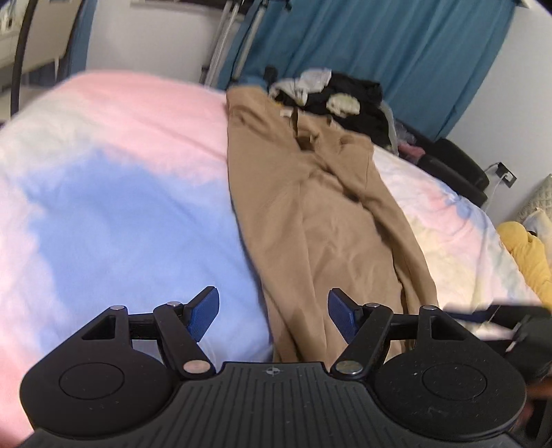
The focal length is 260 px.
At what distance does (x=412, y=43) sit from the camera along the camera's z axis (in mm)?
1153

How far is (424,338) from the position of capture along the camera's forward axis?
6.7 centimetres

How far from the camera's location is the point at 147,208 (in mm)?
235

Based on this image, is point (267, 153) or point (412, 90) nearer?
point (267, 153)

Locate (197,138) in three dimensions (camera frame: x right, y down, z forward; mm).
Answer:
(-110, -136, 352)

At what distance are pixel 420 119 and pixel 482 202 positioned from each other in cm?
77.8

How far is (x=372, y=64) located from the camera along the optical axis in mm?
1298

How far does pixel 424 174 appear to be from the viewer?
715 millimetres

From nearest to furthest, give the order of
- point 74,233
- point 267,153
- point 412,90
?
point 74,233 → point 267,153 → point 412,90

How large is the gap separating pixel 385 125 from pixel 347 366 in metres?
1.391

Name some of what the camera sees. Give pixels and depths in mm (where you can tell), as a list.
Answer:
- metal stand (249, 44): 950 mm
- yellow cushion (528, 252)
- pastel bed cover (114, 193): 228 mm
- dark sofa (455, 165)

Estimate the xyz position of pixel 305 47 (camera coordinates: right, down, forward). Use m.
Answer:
(0.185, -1.054, 1.206)

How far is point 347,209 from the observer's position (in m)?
0.370

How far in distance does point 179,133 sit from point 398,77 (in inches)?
63.71

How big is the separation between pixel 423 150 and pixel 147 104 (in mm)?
1800

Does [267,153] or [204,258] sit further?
[267,153]

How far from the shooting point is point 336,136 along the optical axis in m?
0.494

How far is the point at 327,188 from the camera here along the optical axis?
15.12 inches
